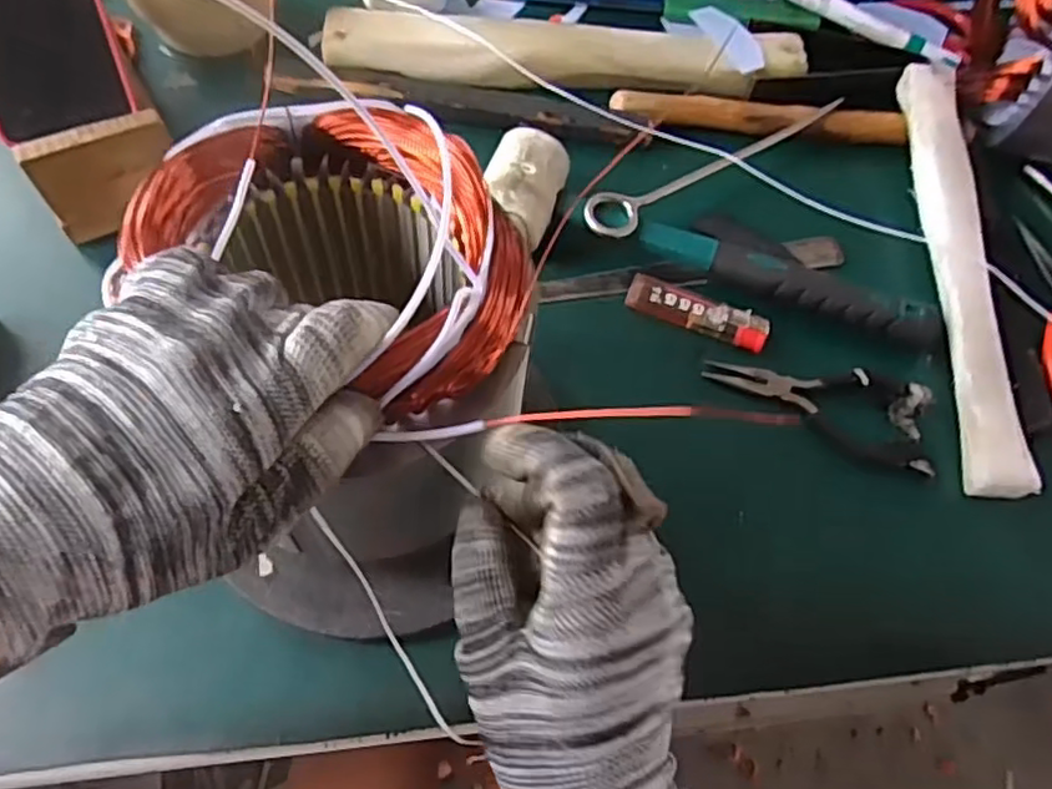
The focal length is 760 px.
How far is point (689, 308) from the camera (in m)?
0.46
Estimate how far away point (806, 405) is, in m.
0.44
